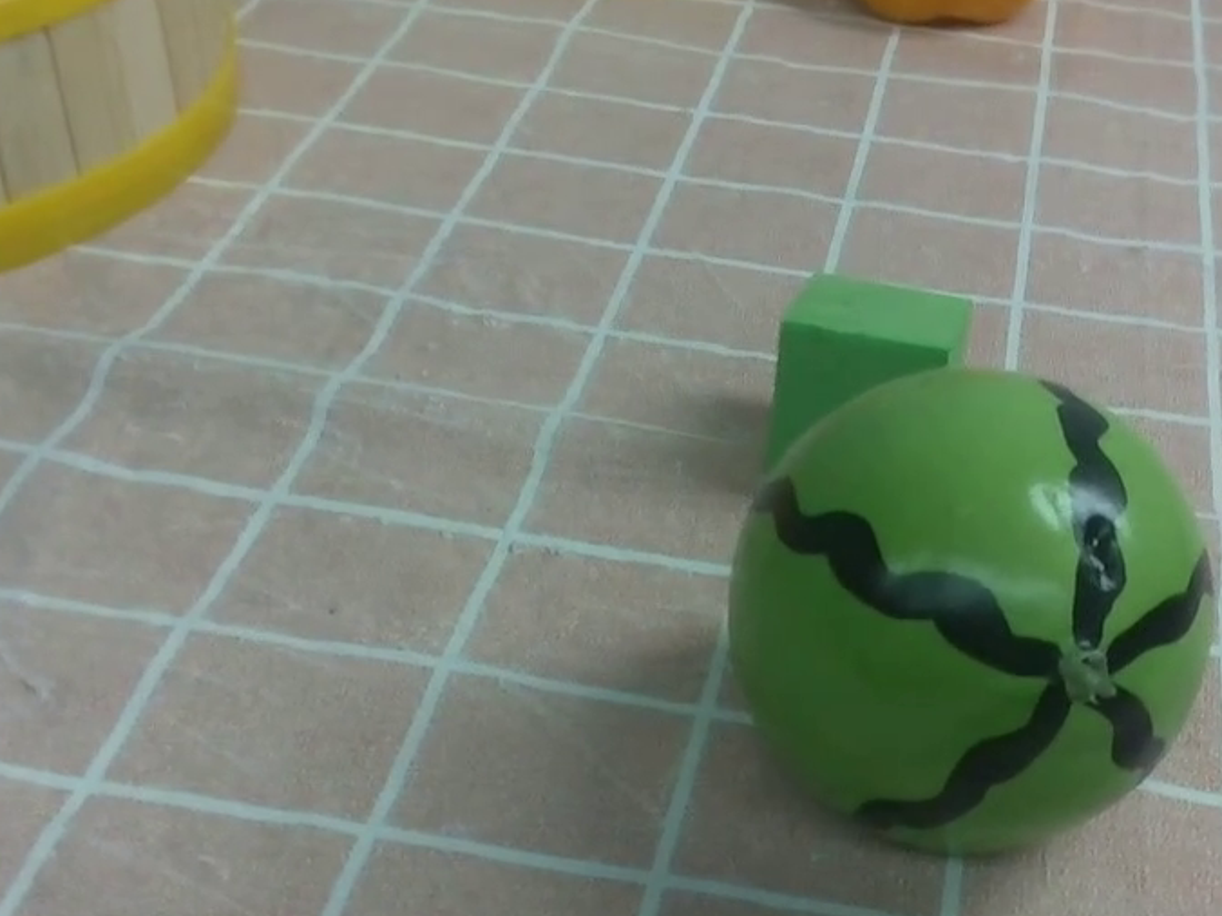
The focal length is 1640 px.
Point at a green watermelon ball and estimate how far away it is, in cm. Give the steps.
Location: (967, 571)
Edges: (769, 478), (1167, 743)
Apparent size = √((1167 - 769)² + (743 - 478)²) = 478 px
Actual size ≈ 7.3 cm
Depth = focal length · actual size / apparent size = 1640 · 7.3 / 478 = 25.0 cm
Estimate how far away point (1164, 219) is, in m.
0.455
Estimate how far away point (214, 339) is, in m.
0.379
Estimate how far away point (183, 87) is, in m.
0.425
